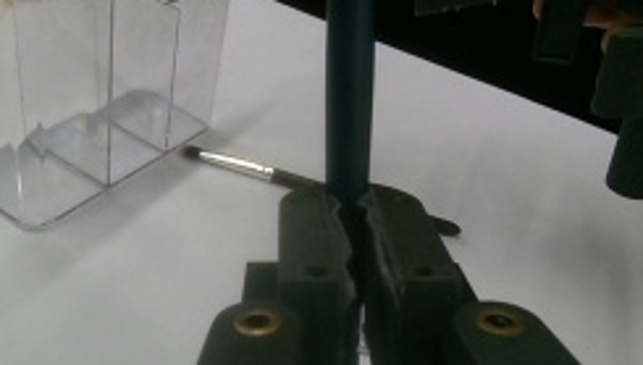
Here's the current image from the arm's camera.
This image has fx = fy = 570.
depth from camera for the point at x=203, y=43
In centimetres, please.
Approximately 27.7 centimeters.
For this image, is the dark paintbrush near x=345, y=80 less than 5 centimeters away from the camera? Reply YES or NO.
NO
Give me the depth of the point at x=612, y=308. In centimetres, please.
About 28.6 centimeters.
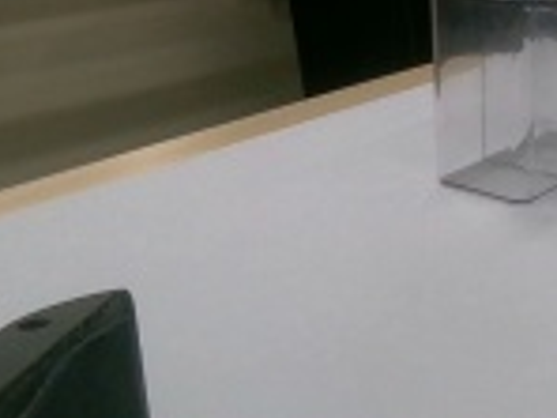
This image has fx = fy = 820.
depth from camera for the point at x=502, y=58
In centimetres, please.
Approximately 37.5 centimeters.
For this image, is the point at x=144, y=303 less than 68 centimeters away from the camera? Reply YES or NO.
YES
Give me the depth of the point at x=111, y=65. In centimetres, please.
About 178.1 centimeters.
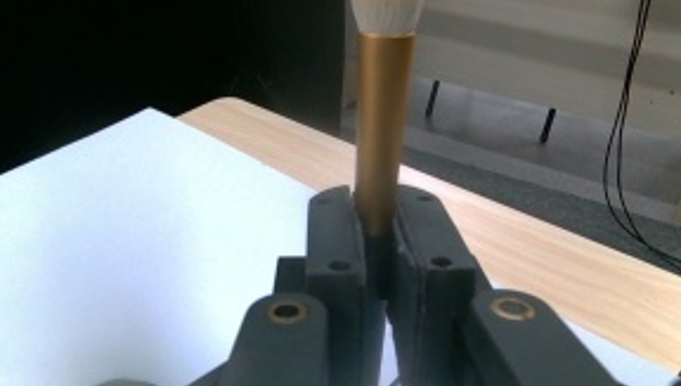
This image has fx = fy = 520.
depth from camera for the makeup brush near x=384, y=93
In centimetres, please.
Approximately 8.4 centimeters.
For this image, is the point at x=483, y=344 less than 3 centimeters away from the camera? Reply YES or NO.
NO
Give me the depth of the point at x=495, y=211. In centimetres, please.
About 42.0 centimeters.
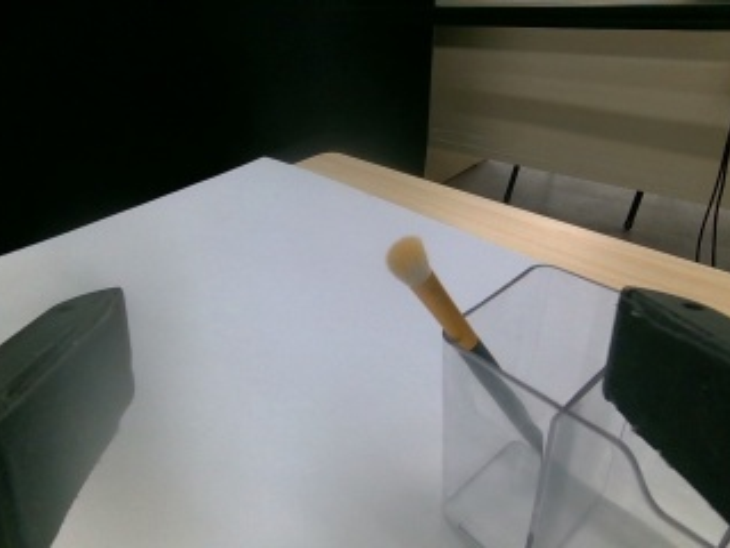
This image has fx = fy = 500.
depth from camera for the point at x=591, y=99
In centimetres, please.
Approximately 137.7 centimeters.
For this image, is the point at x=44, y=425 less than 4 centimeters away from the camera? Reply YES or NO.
NO
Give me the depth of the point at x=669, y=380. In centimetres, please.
About 8.1 centimeters.
